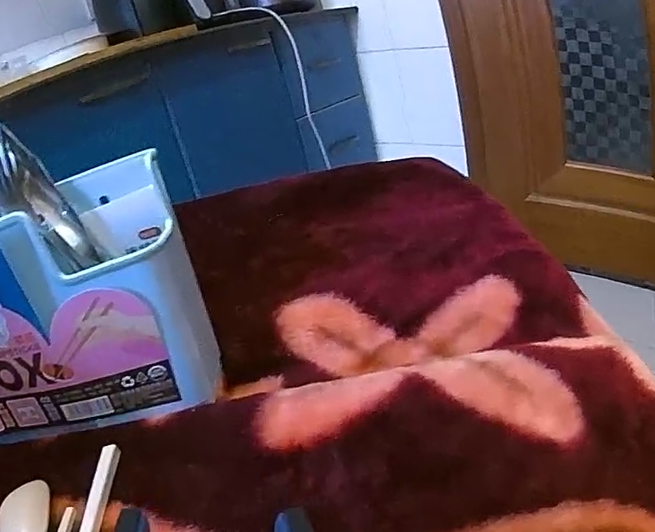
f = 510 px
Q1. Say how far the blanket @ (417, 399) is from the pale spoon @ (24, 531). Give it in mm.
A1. Straight line: 175 millimeters.

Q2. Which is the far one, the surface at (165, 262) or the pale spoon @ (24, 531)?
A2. Probably the surface at (165, 262).

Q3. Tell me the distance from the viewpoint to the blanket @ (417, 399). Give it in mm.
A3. The blanket @ (417, 399) sits about 211 millimeters away.

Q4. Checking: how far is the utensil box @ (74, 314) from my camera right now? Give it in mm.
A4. 204 millimeters from the camera.

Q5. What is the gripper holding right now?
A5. Nothing that can be seen.

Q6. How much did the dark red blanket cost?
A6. The photo doesn't show what the blanket cost, so I can't tell.

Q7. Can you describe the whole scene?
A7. A light blue utensil holder with a pink label stands on a surface covered by a fuzzy dark red blanket with a peach-colored pattern. A pale, rounded utensil end and some light-colored sticks show at the bottom left. Behind are blue cabinets with a wooden countertop, white wall tiles and a wooden door with a checkered glass panel.

